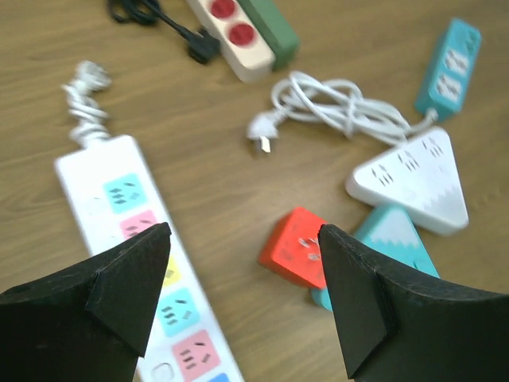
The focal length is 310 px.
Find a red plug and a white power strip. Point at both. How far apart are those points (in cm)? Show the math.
Red plug: pixel (290, 254), depth: about 28.6 cm
White power strip: pixel (414, 175), depth: about 36.1 cm
Difference in the image plane: about 17.2 cm
Depth difference = 36.1 - 28.6 = 7.5 cm
Straight-line distance = sqrt(difference in the image plane^2 + depth difference^2) = sqrt(17.2^2 + 7.5^2) = 18.8 cm
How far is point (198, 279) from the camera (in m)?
0.324
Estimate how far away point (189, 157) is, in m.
0.360
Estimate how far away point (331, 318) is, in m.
0.337
